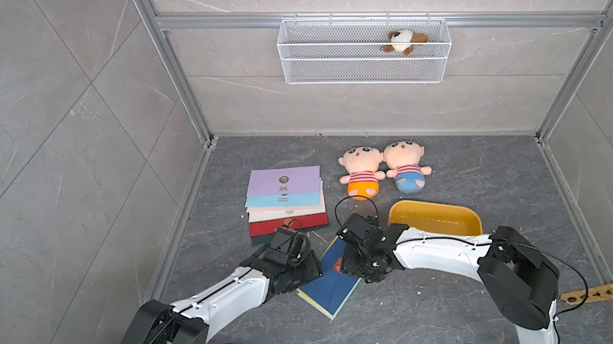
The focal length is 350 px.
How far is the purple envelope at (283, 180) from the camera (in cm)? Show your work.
Endpoints: (247, 182), (319, 177)
Actual size ≈ 22.5 cm
Apparent size = √((319 − 247)² + (182 − 177)²) = 72 px
Depth = focal length × actual size / apparent size = 350 × 22.5 / 72 = 109.4 cm
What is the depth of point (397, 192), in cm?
106.6
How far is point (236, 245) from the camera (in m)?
0.97
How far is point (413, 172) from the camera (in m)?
1.04
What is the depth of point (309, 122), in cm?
122.8
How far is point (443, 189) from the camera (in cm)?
108.6
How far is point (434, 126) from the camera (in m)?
1.24
